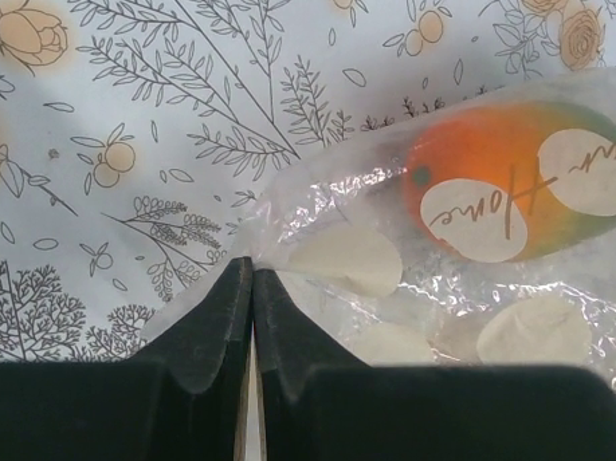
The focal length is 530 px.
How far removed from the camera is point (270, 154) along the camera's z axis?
0.634ft

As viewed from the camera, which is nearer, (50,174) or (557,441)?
(557,441)

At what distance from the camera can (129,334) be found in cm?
18.8

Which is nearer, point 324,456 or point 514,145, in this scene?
point 324,456

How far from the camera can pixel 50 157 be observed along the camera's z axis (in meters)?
0.157

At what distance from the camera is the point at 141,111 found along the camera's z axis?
16.6 cm

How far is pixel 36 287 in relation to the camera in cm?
16.7

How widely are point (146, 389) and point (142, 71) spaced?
150 millimetres

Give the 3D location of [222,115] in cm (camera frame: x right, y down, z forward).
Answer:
(-3.0, -4.0, 18.0)

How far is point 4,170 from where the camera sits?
0.498 ft

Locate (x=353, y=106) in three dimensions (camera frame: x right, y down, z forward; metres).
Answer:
(0.017, -0.048, 0.204)

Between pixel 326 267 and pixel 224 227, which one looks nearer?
pixel 326 267

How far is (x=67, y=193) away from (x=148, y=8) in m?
0.064

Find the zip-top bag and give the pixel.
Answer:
(482,287)

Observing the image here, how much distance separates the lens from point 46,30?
0.478ft

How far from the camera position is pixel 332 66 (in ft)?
0.637
